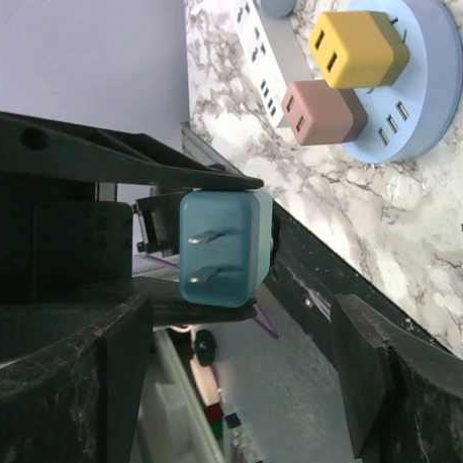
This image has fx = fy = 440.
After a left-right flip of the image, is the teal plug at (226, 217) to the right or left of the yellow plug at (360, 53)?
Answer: right
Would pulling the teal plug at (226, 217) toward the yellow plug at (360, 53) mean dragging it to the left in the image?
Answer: no
